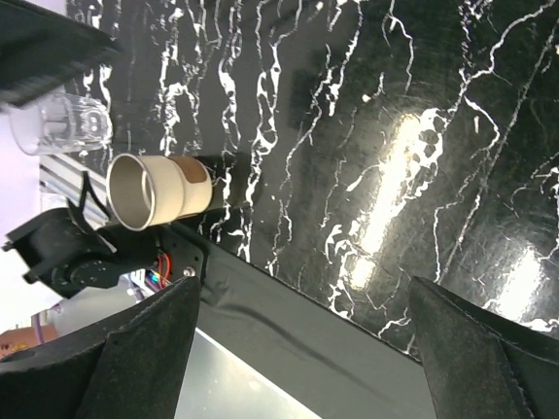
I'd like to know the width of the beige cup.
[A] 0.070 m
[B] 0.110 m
A
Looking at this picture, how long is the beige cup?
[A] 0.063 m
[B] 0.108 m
B
